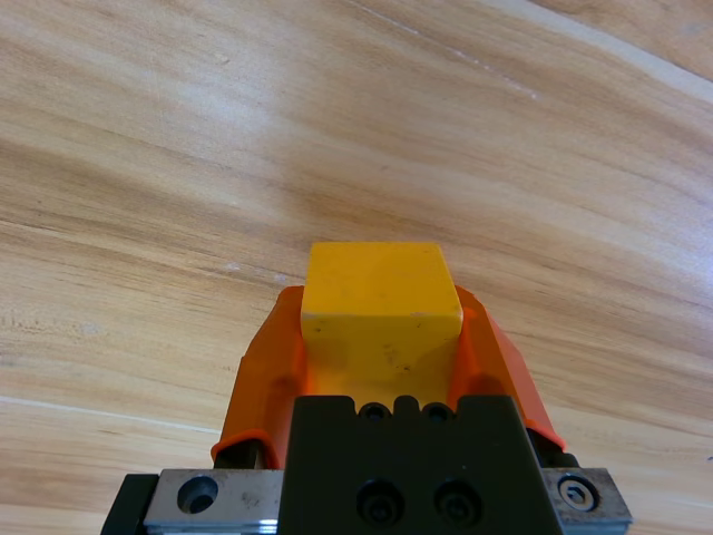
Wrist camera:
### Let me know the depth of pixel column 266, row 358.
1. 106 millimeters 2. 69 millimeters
1

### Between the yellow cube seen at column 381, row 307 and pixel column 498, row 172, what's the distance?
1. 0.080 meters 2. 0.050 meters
1

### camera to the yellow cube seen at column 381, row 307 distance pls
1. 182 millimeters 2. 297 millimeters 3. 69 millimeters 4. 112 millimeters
4

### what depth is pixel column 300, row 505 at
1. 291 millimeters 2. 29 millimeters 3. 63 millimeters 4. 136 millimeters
3

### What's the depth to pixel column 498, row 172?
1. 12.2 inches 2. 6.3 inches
2

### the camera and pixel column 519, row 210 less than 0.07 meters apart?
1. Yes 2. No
2

